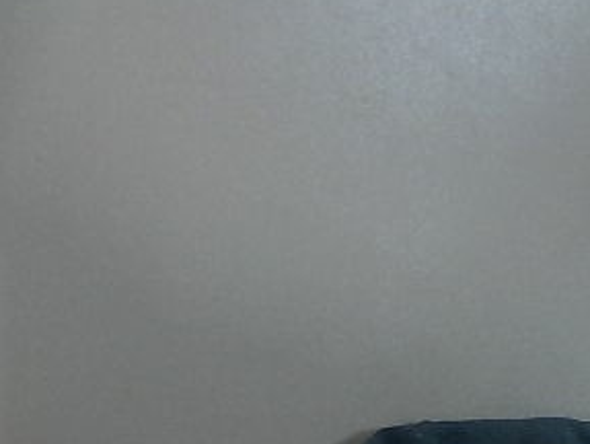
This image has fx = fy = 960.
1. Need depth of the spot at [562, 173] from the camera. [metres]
0.330 metres
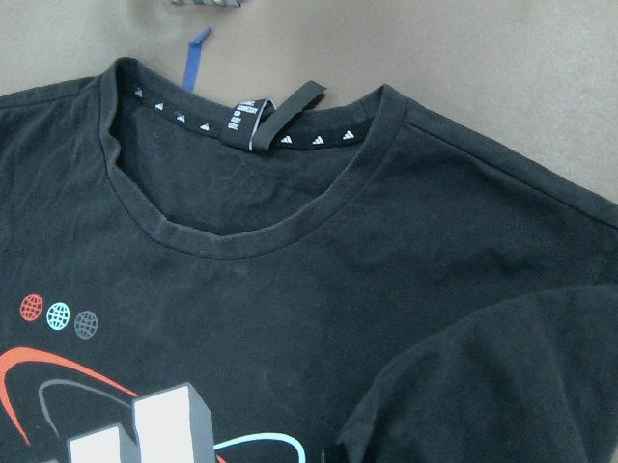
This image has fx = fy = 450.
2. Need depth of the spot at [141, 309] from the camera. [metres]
0.281 metres
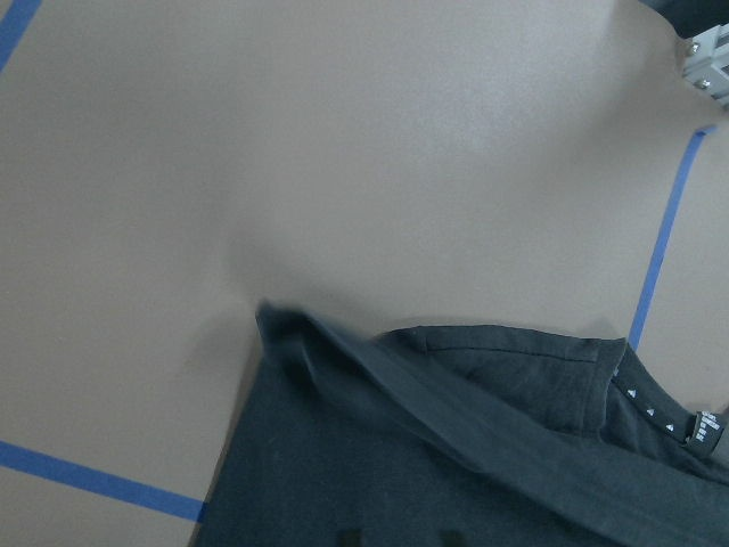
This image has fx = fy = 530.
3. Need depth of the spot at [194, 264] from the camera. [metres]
0.265 metres
